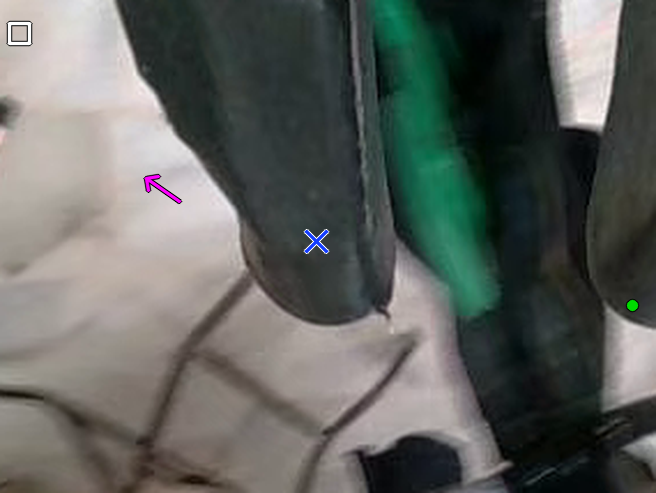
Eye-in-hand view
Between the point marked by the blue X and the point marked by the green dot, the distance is 1.7 inches.
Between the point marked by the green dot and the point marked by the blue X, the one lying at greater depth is the point marked by the green dot.
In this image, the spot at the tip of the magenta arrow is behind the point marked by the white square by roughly 6.6 inches.
